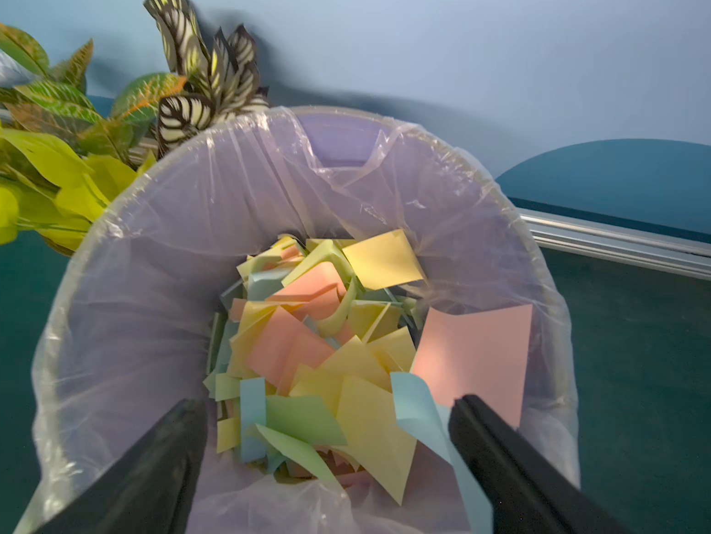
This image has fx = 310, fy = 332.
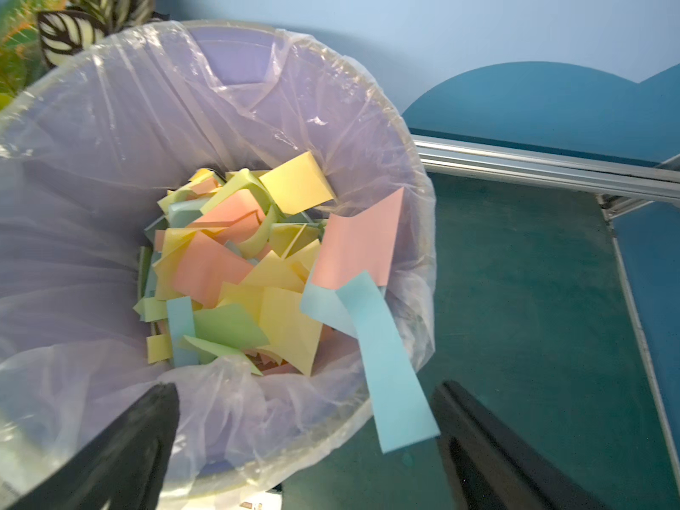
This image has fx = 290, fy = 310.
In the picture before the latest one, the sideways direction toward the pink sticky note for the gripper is right.
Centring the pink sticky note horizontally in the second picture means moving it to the right.
